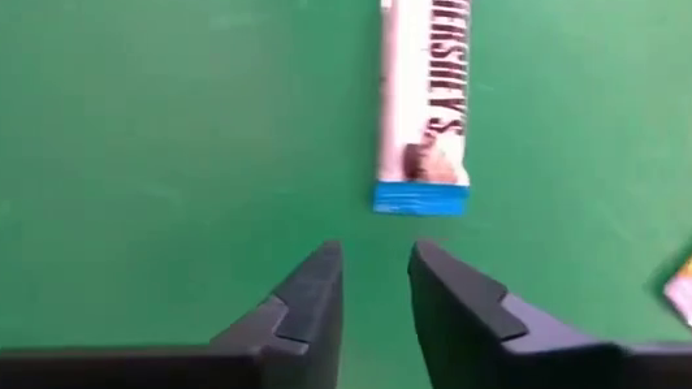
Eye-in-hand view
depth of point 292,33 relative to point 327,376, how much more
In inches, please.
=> 3 inches.
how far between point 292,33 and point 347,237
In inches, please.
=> 3 inches.
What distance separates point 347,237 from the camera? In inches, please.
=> 6 inches.
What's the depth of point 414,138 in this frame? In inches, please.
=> 6 inches.
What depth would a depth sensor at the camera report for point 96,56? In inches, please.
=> 5 inches.
